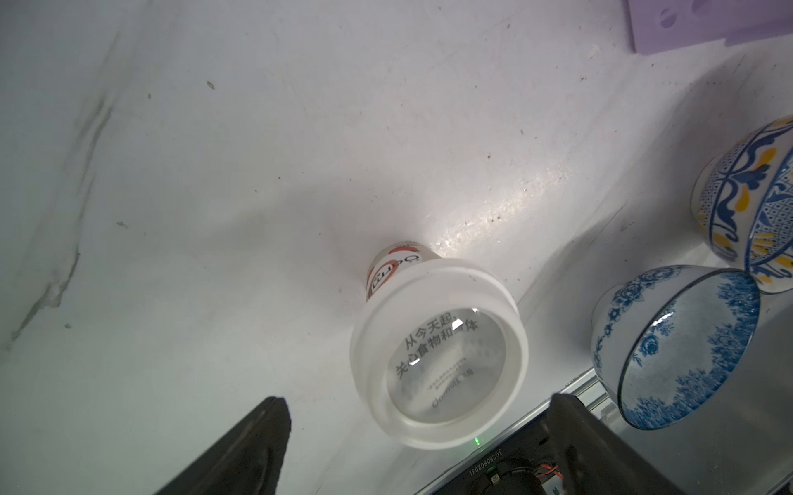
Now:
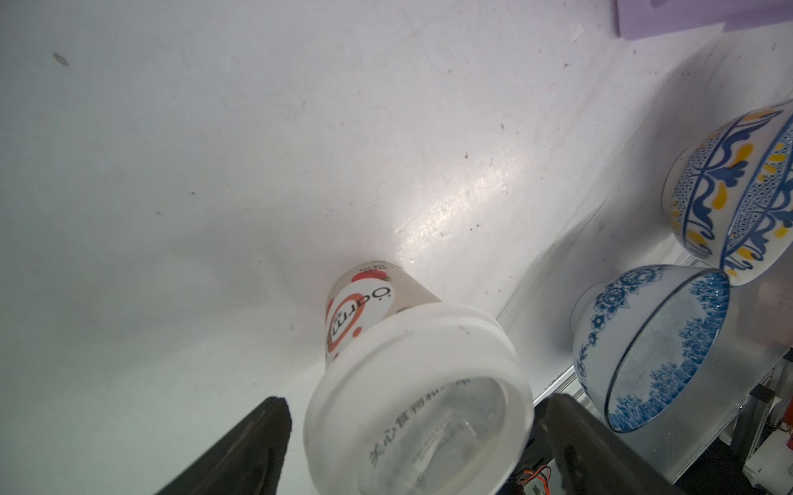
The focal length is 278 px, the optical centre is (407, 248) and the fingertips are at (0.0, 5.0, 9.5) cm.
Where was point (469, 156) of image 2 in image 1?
[491, 156]
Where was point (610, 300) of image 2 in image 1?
[627, 294]
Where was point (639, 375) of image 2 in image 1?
[664, 379]
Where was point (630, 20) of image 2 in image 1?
[645, 38]
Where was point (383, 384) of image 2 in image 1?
[404, 304]
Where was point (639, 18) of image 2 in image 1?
[654, 35]
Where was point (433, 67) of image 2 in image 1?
[462, 83]
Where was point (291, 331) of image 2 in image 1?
[339, 294]
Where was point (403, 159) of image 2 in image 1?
[435, 158]
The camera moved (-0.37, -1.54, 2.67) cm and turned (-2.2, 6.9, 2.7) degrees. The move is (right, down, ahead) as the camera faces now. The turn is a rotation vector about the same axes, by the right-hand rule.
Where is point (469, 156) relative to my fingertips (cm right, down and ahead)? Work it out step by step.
Same point in image 1: (491, 156)
Lens distortion: small
Without the rotation = (491, 156) rotated by (2.2, -6.9, -2.7) degrees = (452, 144)
Disparity in x = 452 - 469 = -17 px
Pixels from centre = 452 - 407 = 45 px
Depth = (focal length * move right - pixels from centre * move ahead) / disparity = (278 * (-0.37) - 45 * 2.67) / (-17) = (-102.86 - 120.15) / (-17) = -223.01 / (-17) = 13.1 cm
Right of the camera ~ 2.9 cm
Down from the camera ~ -4.1 cm
Offset = (right, down, depth) - fingertips = (2.9, -4.1, 13.1) - (0.0, 5.0, 9.5) = (2.9, -9.1, 3.6) cm
Between the fingers? no
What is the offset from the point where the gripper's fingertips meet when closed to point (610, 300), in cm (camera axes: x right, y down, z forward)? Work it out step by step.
Same point in image 1: (627, 294)
Lens distortion: small
Without the rotation = (627, 294) rotated by (2.2, -6.9, -2.7) degrees = (578, 271)
Disparity in x = 578 - 610 = -32 px
Pixels from centre = 578 - 407 = 171 px
Depth = (focal length * move right - pixels from centre * move ahead) / disparity = (278 * (-0.37) - 171 * 2.67) / (-32) = (-102.86 - 456.57) / (-32) = -559.43 / (-32) = 17.5 cm
Right of the camera ~ 12.7 cm
Down from the camera ~ 3.0 cm
Offset = (right, down, depth) - fingertips = (12.7, 3.0, 17.5) - (0.0, 5.0, 9.5) = (12.7, -2.0, 8.0) cm
Between the fingers? no
